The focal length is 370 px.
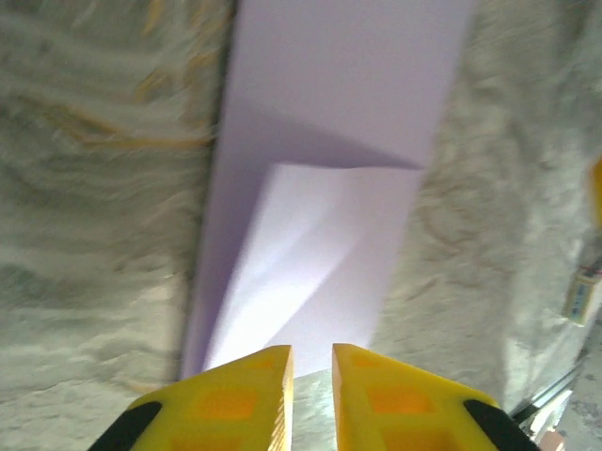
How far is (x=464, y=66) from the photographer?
15.2 centimetres

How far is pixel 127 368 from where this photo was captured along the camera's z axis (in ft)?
0.352

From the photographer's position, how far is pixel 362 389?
0.067 metres

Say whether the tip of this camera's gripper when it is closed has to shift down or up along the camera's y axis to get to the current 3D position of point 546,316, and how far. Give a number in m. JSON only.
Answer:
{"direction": "down", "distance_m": 0.054}

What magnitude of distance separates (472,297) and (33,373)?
0.229 m

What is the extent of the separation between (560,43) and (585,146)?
10.7 cm

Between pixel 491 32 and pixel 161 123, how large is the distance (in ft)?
0.471

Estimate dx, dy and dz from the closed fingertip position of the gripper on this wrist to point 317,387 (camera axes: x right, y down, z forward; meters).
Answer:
(0.004, 0.039, 0.075)

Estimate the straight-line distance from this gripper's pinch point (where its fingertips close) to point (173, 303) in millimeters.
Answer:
45

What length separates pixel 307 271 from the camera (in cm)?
13.8

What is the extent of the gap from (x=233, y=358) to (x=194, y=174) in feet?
0.226

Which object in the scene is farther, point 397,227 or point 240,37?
point 397,227

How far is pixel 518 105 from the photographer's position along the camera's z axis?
18.9 cm

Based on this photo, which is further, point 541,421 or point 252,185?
point 541,421

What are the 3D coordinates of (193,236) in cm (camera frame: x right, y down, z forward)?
(-3.2, 0.3, 10.5)

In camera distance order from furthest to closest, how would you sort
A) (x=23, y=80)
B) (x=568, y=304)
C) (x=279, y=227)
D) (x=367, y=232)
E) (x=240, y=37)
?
(x=568, y=304), (x=367, y=232), (x=279, y=227), (x=240, y=37), (x=23, y=80)

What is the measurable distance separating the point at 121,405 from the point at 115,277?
0.142 feet

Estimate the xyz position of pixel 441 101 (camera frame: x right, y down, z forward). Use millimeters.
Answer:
(56, -51, 150)

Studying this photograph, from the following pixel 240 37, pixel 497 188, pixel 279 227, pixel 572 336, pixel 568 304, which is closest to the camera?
pixel 240 37

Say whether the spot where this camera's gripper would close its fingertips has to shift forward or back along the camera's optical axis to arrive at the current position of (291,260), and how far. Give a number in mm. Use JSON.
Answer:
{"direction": "forward", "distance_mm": 38}

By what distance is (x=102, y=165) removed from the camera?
85 millimetres

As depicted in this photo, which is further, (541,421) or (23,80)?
(541,421)

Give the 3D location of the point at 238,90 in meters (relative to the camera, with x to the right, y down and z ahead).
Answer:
(-0.018, -0.036, 0.099)

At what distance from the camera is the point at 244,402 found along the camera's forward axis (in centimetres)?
7.1

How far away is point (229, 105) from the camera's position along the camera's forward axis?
0.099 metres

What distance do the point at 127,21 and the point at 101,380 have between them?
0.093 m

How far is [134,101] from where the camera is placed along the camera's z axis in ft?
0.278
